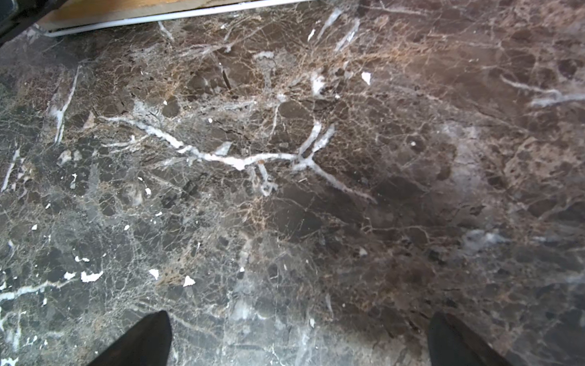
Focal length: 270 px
The estimated distance from the spot at (505, 19) to the marble tabletop at (290, 176) is 14.5 cm.
The marble tabletop at (290, 176) sits 16.8 cm from the camera.
From where the picture was taken, the spot at (431, 110) is about 14.8 cm away.
The actual distance between the spot at (506, 137) and the spot at (431, 110) is close to 3.8 cm.
The spot at (228, 299) appears at a camera distance of 16.6 cm.
The vector from the spot at (358, 230) to the spot at (228, 299) has a length of 8.7 cm.
